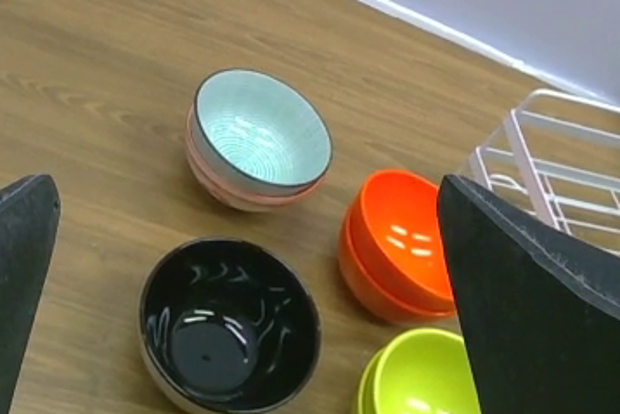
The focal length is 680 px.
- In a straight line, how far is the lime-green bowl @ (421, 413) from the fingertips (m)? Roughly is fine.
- 0.36 meters.
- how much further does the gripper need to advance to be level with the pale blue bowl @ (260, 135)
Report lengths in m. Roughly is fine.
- 0.25 meters.
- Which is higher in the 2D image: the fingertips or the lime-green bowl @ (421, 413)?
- The fingertips.
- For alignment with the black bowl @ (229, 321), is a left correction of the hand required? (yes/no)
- Yes.
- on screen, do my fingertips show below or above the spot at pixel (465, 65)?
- Below.
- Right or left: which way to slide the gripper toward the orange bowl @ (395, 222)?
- Right.
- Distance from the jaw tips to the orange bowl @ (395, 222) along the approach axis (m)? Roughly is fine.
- 0.18 meters.
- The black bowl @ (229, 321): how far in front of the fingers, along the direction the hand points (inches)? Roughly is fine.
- 4 inches.
